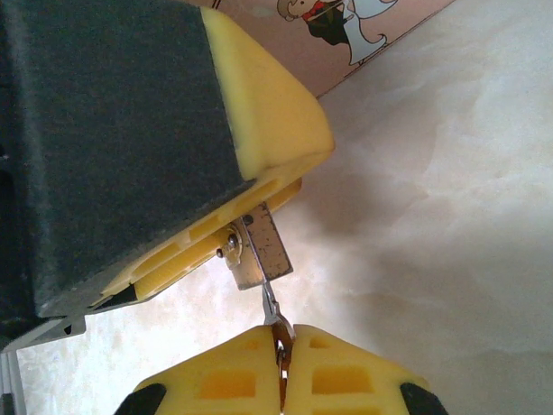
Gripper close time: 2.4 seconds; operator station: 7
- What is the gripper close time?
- 2.4 seconds
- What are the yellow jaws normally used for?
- They are used for gripping and holding things.
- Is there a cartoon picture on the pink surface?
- Yes, part of a cartoon picture can be seen on it.
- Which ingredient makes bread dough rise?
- Yeast
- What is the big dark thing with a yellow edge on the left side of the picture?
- It looks like part of another robot gripper, with a dark cover and yellow fingers.
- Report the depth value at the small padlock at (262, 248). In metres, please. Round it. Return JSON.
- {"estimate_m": 0.08}
